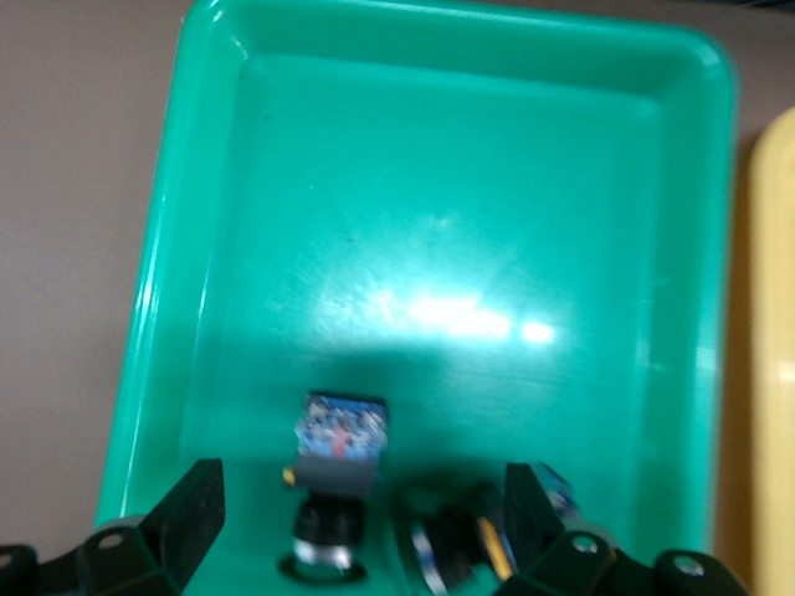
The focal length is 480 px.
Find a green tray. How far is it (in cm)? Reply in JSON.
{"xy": [434, 186], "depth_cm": 23.7}
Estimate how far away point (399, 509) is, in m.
0.222
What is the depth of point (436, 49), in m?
0.232
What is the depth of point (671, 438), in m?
0.212
